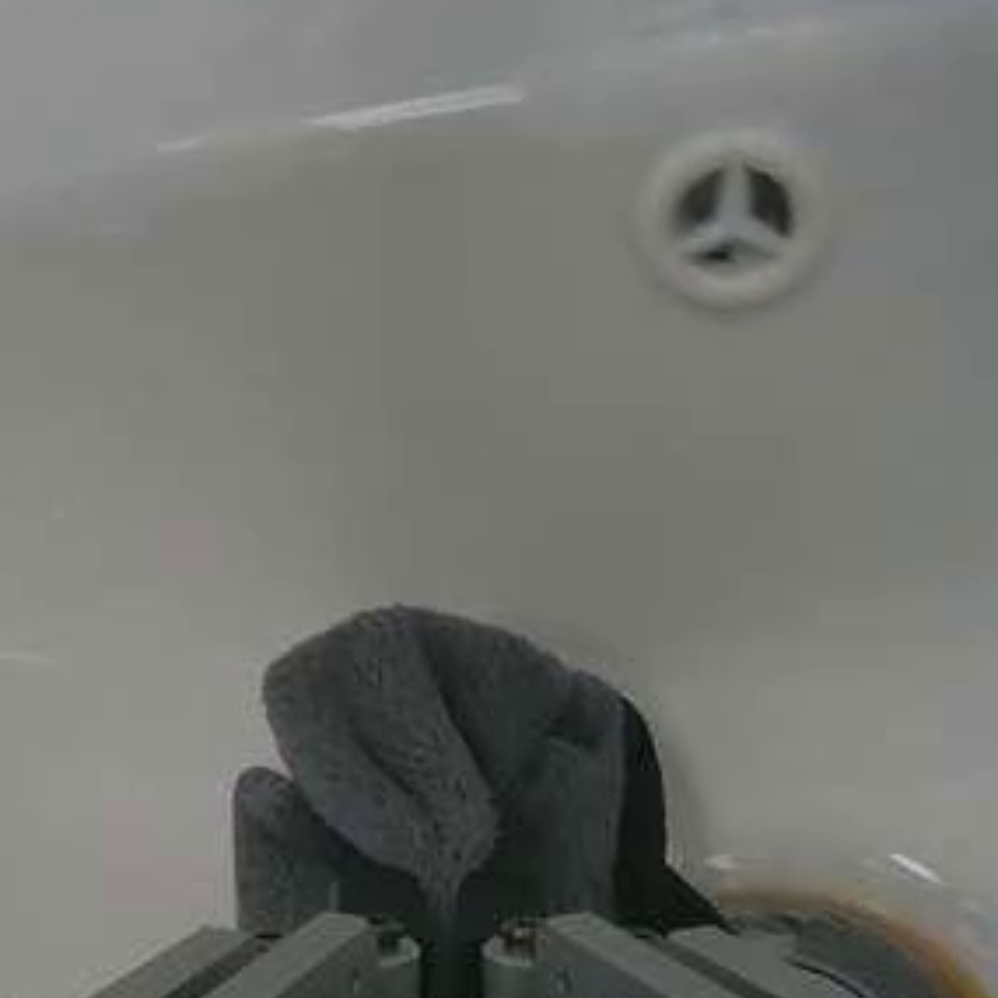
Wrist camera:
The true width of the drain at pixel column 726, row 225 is 2.8 cm.
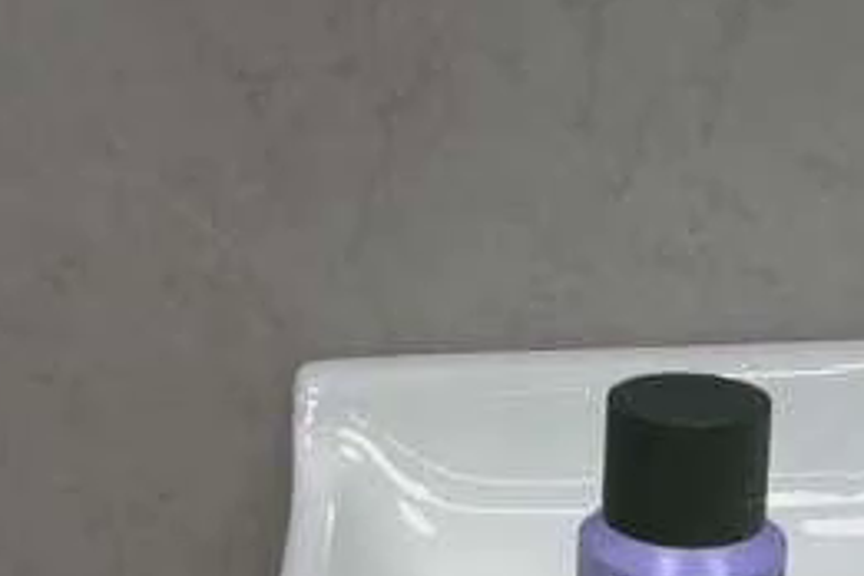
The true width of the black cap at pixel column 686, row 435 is 3.2 cm.
